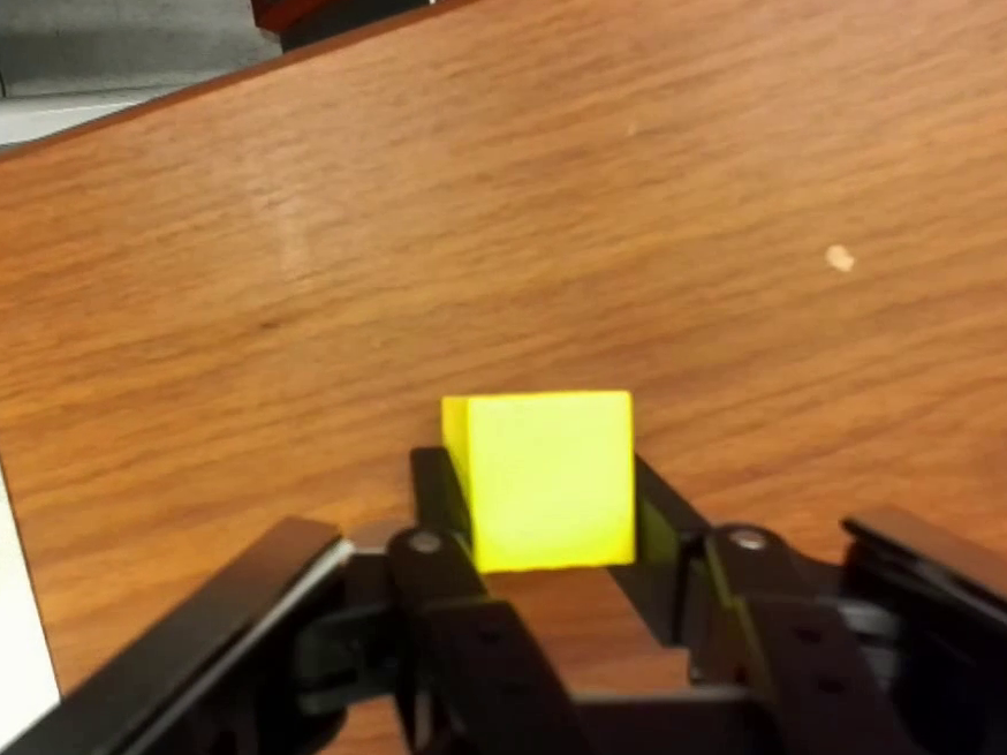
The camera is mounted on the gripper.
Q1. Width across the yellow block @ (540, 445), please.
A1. 0.031 meters

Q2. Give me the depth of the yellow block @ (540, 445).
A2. 0.151 meters

